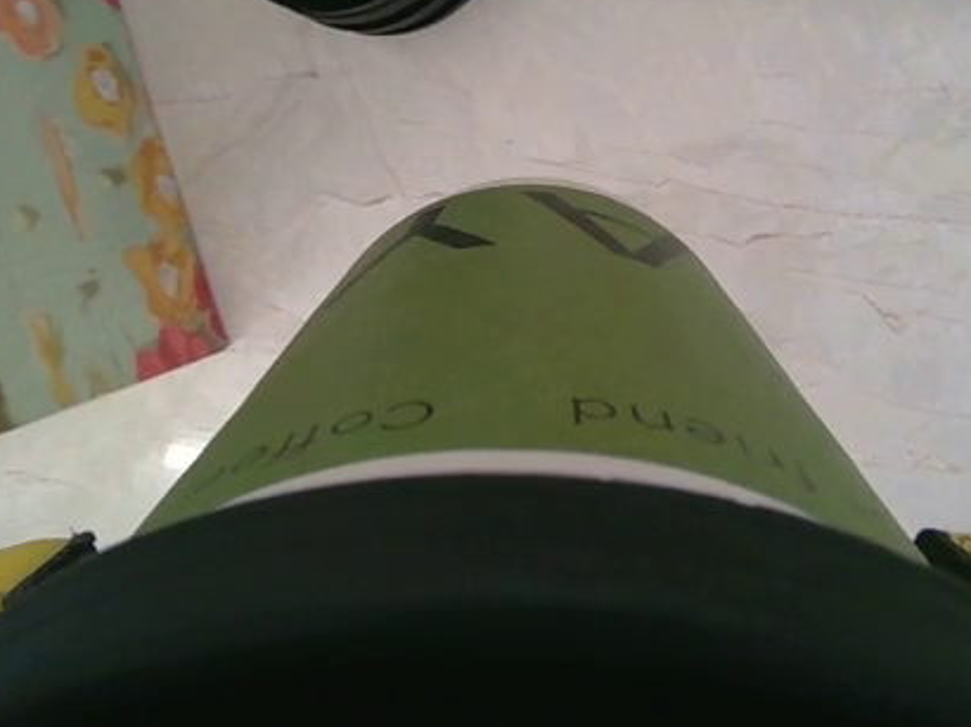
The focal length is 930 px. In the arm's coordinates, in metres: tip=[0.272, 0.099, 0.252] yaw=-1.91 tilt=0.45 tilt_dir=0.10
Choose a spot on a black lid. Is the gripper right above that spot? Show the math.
Black lid: at (500, 683)
Where the gripper would land: (640, 299)
Offset right in the picture ≈ 0.008 m (measured parallel to the ground, though from here the point appears left of the landing spot)
Offset up in the picture ≈ 0.012 m (measured parallel to the ground, though from here the point appears below the landing spot)
Picture right, in the arm's axes = (cos(yaw), sin(yaw)) = (cos(-1.91), sin(-1.91)) = (-0.333, -0.943)
Picture up, in the arm's axes = (-sin(yaw), cos(yaw)) = (0.943, -0.333)
Move = offset right · picture right + offset up · picture up = 0.008 · (-0.333, -0.943) + 0.012 · (0.943, -0.333) = (0.009, -0.012) m
Goal = tip + move = (0.272, 0.099) + (0.009, -0.012) = (0.281, 0.087) m
Length of the move = √(0.009² + (-0.012)²) = 0.015 m
Lined up (within 0.02 m)? 0.015 < 0.02, so yes
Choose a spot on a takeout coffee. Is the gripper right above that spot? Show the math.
Takeout coffee: at (524, 337)
Where the gripper would land: (640, 299)
Offset right in the picture ≈ 0.005 m (measured parallel to the ground, though from here the point appears left of the landing spot)
Offset up in the picture ≈ 0.026 m (measured parallel to the ground, though from here the point appears below the landing spot)
Picture right, in the arm's axes = (cos(yaw), sin(yaw)) = (cos(-1.91), sin(-1.91)) = (-0.333, -0.943)
Picture up, in the arm's axes = (-sin(yaw), cos(yaw)) = (0.943, -0.333)
Move = offset right · picture right + offset up · picture up = 0.005 · (-0.333, -0.943) + 0.026 · (0.943, -0.333) = (0.023, -0.013) m
Goal = tip + move = (0.272, 0.099) + (0.023, -0.013) = (0.295, 0.086) m
Length of the move = √(0.023² + (-0.013)²) = 0.026 m
Lined up (within 0.02 m)? 0.026 ≥ 0.02, so no
